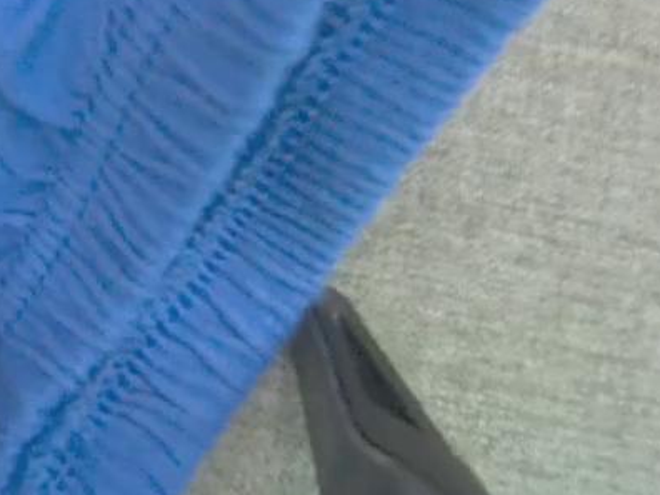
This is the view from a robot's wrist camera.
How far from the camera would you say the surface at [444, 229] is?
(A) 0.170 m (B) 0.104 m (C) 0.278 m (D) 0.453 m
B
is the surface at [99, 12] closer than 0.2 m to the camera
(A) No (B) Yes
B
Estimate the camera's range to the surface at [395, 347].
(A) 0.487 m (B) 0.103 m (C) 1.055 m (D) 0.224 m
B
